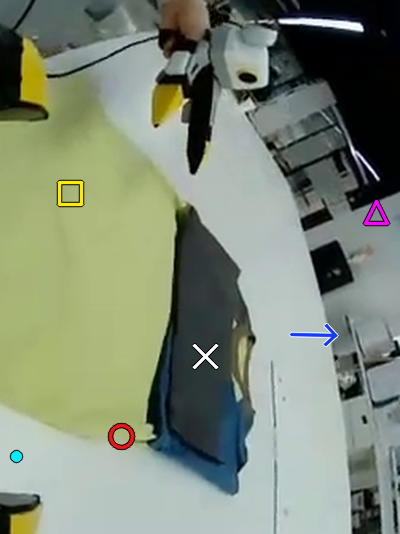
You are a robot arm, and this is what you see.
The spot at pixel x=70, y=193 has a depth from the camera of 27.3 centimetres.
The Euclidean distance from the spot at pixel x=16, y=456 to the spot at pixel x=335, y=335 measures 314.4 centimetres.
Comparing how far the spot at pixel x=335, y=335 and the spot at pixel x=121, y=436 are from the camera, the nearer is the spot at pixel x=121, y=436.
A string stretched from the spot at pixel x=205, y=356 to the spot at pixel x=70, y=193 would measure 21.3 centimetres.
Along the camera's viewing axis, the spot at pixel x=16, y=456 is 14.8 centimetres out.
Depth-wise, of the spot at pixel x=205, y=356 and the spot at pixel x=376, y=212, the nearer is the spot at pixel x=205, y=356.
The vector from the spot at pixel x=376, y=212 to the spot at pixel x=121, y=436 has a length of 350.2 centimetres.
